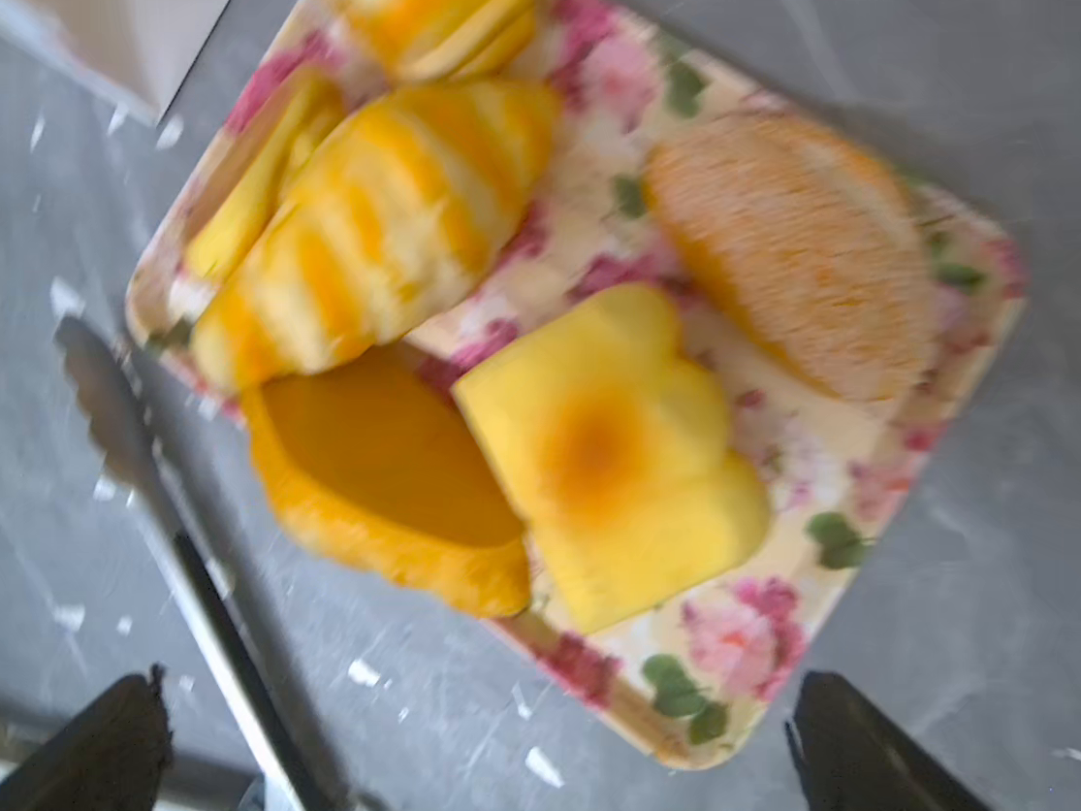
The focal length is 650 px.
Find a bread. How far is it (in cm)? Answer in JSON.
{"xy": [782, 210], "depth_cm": 20.8}
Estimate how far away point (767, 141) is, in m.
0.21
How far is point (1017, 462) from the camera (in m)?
0.24
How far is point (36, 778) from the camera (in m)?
0.07
